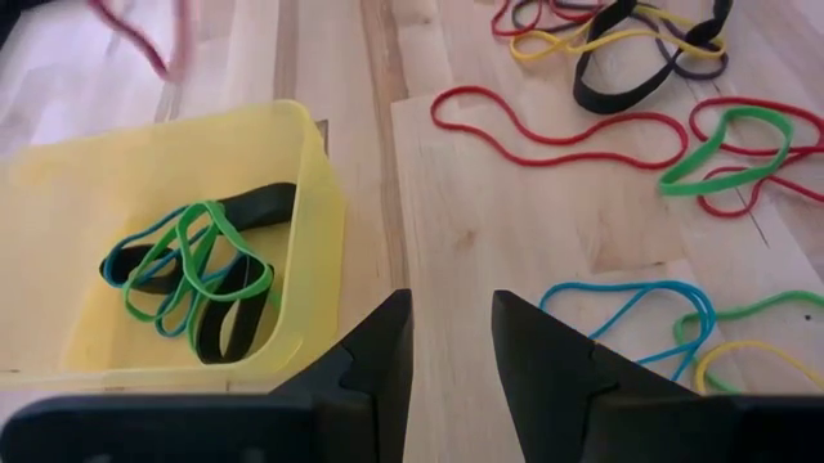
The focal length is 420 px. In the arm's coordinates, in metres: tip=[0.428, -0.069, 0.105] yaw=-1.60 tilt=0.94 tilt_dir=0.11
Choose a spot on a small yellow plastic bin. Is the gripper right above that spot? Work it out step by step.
Small yellow plastic bin: pixel (90, 188)
Where the gripper would land: (478, 388)
Error right in the picture ≈ -0.220 m
Error up in the picture ≈ 0.117 m
Picture right, in the arm's axes = (cos(yaw), sin(yaw)) = (cos(-1.60), sin(-1.60)) = (-0.029, -1.000)
Picture up, in the arm's axes = (-sin(yaw), cos(yaw)) = (1.000, -0.029)
Move = error right × picture right + error up × picture up = -0.220 × (-0.029, -1.000) + 0.117 × (1.000, -0.029) = (0.123, 0.217) m
Target = tip + move = (0.428, -0.069) + (0.123, 0.217) = (0.551, 0.148) m
Length of the move = √(0.123² + 0.217²) = 0.249 m
Lined up (within 0.02 m)? 0.249 ≥ 0.02, so no
